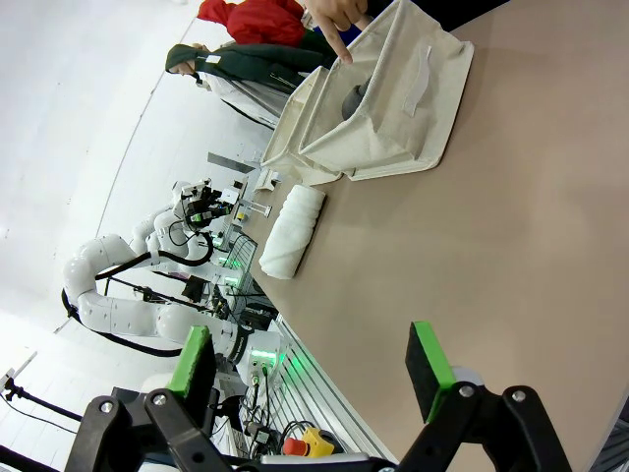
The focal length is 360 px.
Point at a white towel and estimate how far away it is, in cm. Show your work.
Location: (292, 233)
Opposite edges: (272, 276), (312, 188)
Span in the image = sqrt((312 - 272)^2 + (276 - 188)^2) = 97 px
Physical span: about 20.7 cm
Distance from the camera = focal length * physical span / span in the image = 360 * 20.7 / 97 = 76.8 cm
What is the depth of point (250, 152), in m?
4.62
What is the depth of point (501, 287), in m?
0.28
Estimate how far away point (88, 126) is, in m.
3.82
